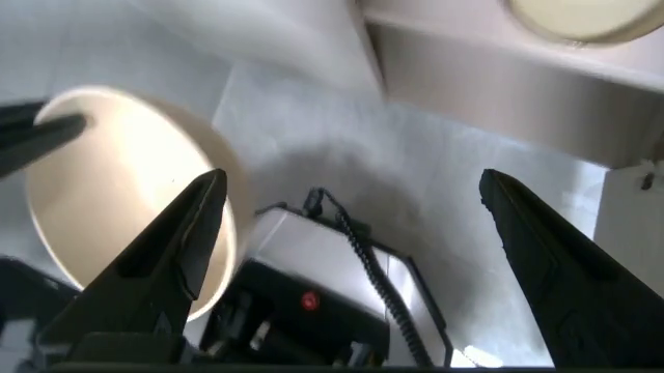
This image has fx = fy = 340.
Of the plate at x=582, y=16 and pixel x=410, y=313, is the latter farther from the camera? Yes.
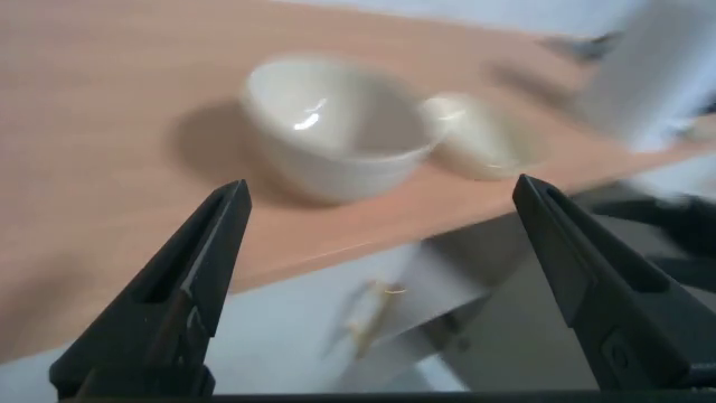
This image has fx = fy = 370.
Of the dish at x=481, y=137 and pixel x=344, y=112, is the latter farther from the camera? No.
